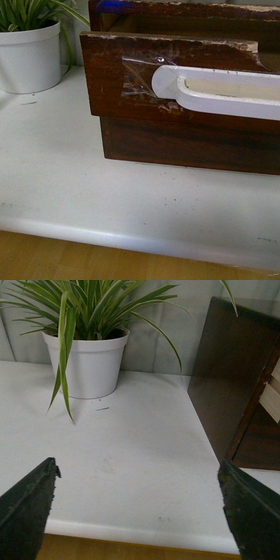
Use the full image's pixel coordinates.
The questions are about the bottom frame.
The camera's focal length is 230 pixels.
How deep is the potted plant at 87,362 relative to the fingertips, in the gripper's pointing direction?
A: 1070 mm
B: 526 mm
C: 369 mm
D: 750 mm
C
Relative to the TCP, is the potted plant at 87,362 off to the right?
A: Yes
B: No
B
